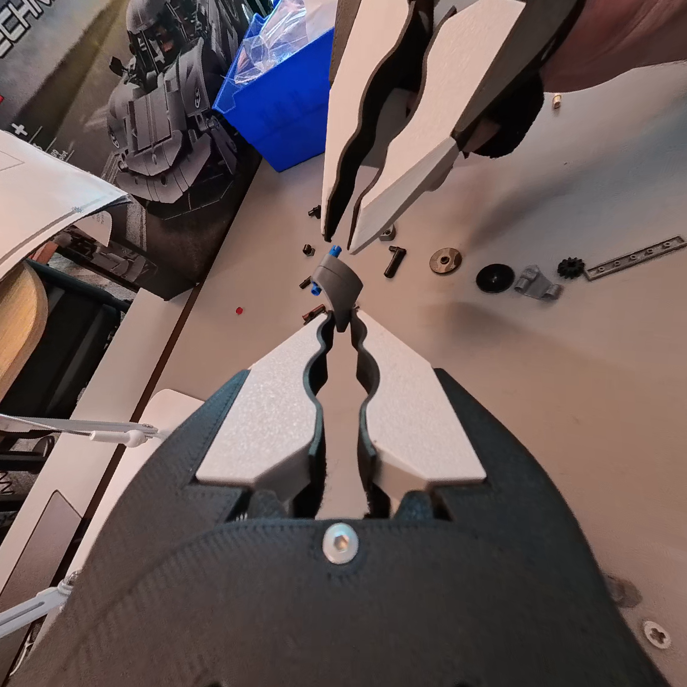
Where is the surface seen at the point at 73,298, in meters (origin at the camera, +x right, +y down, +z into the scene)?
(-0.917, -0.152, 0.981)

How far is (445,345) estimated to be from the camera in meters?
0.208

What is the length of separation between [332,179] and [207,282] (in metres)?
0.313

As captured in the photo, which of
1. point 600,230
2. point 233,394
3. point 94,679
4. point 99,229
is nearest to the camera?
point 94,679

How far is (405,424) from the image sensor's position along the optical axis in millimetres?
75

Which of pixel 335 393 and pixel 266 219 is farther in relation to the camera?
pixel 266 219

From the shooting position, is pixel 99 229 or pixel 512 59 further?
pixel 99 229

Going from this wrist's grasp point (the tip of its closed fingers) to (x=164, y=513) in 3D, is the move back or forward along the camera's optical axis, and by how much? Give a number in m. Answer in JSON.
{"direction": "back", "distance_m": 0.095}

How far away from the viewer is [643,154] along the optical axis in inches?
7.65

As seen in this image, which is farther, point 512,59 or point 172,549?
point 512,59

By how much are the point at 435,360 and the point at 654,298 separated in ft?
0.406

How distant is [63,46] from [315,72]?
0.230m

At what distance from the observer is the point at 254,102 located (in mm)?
324

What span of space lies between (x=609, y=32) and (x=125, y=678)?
248 mm

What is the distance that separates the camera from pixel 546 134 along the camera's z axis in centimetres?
23.5

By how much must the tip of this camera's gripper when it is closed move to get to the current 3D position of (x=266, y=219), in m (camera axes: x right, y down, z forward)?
(-0.102, -0.149, 0.233)

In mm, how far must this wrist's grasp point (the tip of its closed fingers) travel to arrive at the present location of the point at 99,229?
232

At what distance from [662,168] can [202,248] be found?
45.4 centimetres

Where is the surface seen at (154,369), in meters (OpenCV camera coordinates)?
(-0.244, 0.034, 0.372)

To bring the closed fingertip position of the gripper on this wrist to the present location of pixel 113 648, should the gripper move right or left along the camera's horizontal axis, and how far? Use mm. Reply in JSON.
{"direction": "left", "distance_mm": 31}

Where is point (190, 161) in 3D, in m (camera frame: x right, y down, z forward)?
(-0.197, -0.234, 0.370)

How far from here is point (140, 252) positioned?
0.345m

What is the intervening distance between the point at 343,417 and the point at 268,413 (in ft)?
0.497

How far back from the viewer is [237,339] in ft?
1.047

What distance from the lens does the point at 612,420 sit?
151 millimetres

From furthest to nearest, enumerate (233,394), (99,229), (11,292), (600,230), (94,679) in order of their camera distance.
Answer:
(99,229)
(600,230)
(11,292)
(233,394)
(94,679)

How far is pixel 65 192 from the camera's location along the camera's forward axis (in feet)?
0.653
